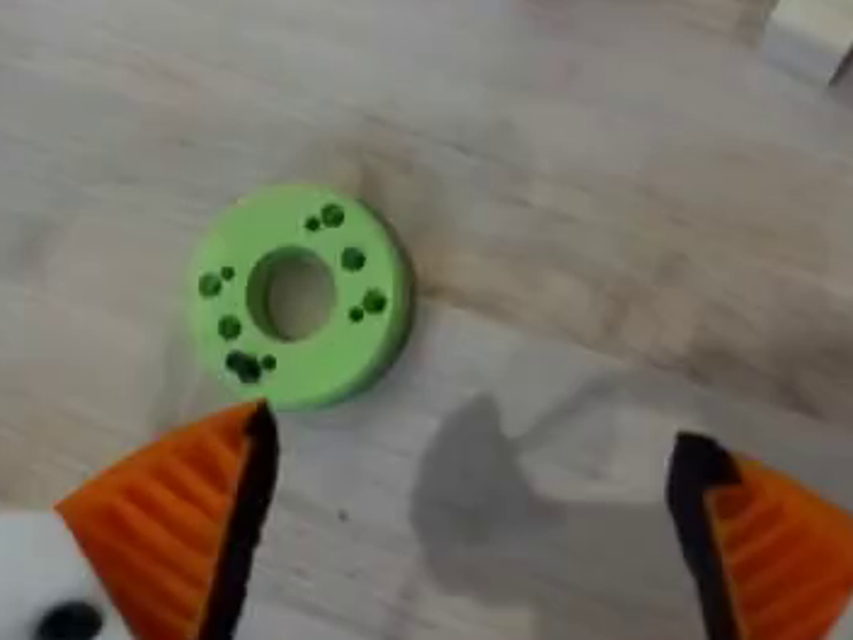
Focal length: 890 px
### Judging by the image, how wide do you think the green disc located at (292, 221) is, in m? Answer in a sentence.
From the image, the width of the green disc located at (292, 221) is estimated at 0.090 m.

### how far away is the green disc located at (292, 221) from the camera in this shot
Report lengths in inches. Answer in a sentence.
The green disc located at (292, 221) is at a depth of 13.8 in.

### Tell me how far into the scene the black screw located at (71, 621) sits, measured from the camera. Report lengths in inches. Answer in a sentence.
The black screw located at (71, 621) has a depth from the camera of 5.5 in.

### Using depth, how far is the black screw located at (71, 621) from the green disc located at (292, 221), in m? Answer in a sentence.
The black screw located at (71, 621) and the green disc located at (292, 221) are 0.235 m apart.

